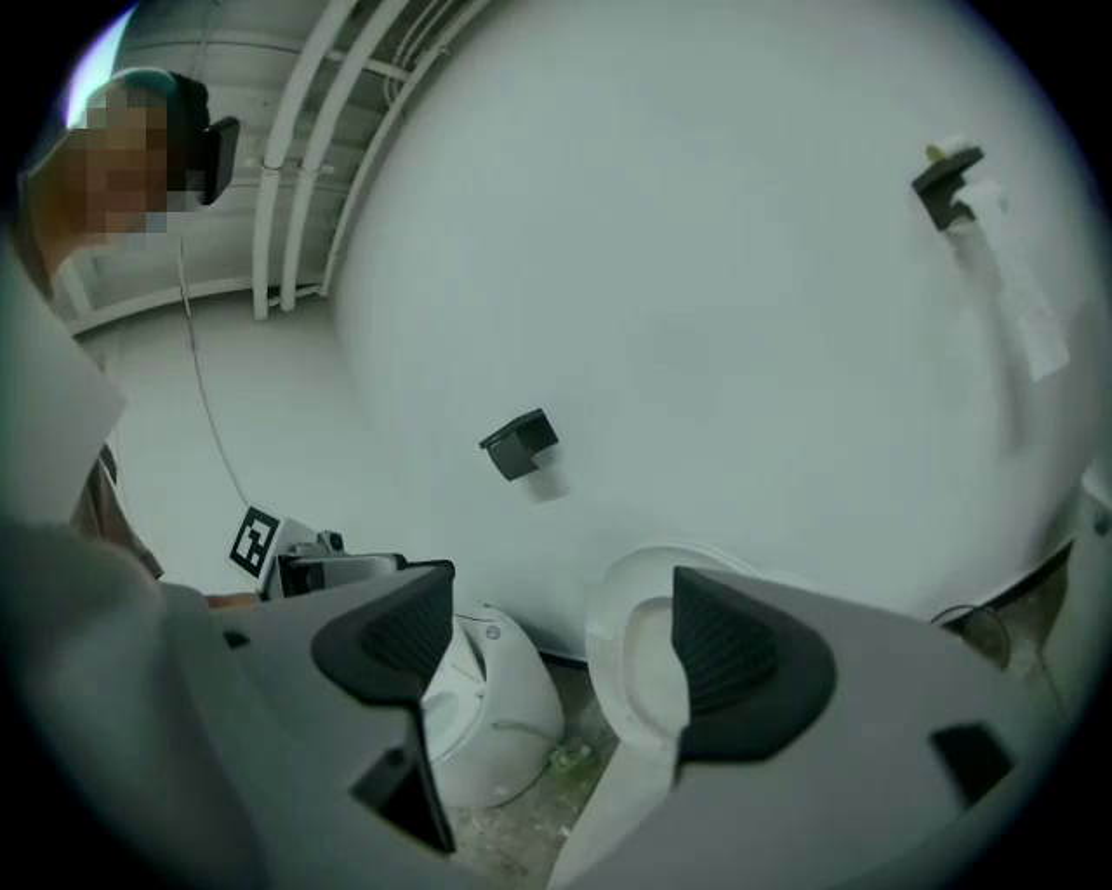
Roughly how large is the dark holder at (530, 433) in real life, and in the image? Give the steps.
True span ≈ 17.6 cm
Edge pixels: (495, 464), (552, 426)
Span in the image = √((552 - 495)² + (464 - 426)²) = 69 px
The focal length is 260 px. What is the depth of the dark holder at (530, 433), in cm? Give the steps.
Distance = focal length × true span / span in the image = 260 × 17.6 / 69 = 66.3 cm
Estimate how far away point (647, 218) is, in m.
0.39
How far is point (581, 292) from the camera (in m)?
0.52
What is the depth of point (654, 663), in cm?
32.9
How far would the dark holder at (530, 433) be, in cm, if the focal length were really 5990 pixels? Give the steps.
Distance = focal length × true span / span in the image = 5990 × 17.6 / 69 = 1527.9 cm
